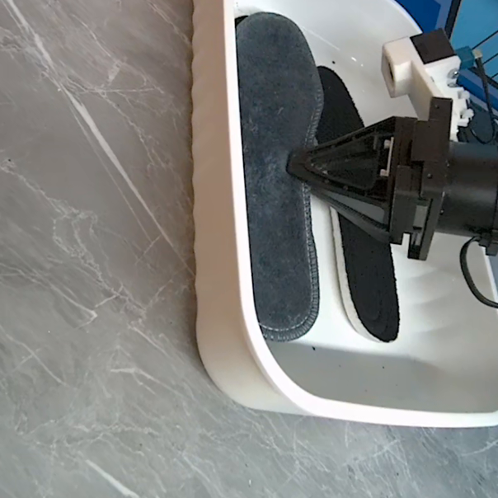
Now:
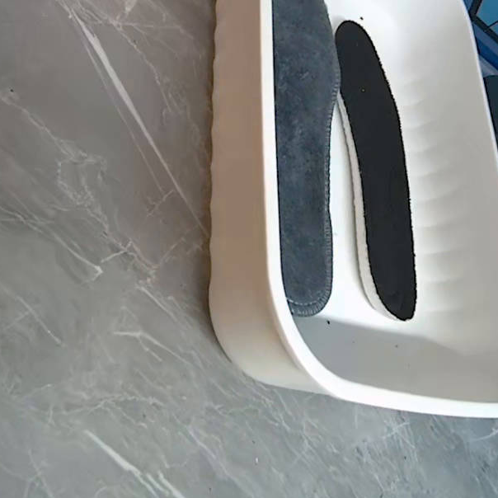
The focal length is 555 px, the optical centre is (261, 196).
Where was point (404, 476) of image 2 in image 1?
[397, 491]
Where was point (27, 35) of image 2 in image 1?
[21, 110]
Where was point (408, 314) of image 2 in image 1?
[392, 336]
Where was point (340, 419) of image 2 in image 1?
[330, 439]
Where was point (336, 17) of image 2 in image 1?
[309, 64]
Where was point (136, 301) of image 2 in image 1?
[129, 340]
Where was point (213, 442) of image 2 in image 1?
[207, 466]
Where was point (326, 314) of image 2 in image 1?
[311, 340]
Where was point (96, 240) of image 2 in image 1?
[90, 287]
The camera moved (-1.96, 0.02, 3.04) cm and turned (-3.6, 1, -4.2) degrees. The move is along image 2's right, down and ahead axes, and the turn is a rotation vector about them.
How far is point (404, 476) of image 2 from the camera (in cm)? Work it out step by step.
Match in image 1: (397, 491)
Lens distortion: small, but non-square pixels can throw off triangulation
Depth ~ 35.8 cm
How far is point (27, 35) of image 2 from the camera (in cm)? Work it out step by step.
Match in image 1: (21, 110)
Lens distortion: small, but non-square pixels can throw off triangulation
Depth ~ 27.4 cm
